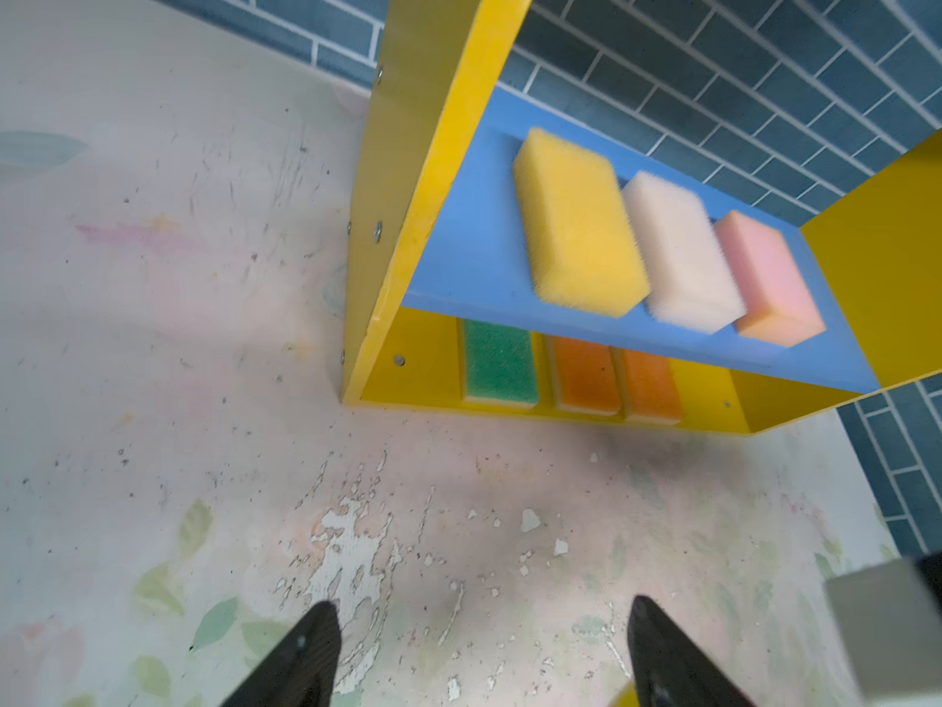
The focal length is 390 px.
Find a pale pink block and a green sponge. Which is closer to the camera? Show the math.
Pale pink block: pixel (783, 320), depth ≈ 30.6 cm
Green sponge: pixel (500, 379), depth ≈ 34.4 cm
Depths: 30.6 < 34.4
Closer to the camera: pale pink block
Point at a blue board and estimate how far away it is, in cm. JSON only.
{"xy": [473, 271], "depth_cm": 22.2}
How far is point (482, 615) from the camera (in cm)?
29.6
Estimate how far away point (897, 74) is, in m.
0.520
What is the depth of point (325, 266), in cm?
35.1
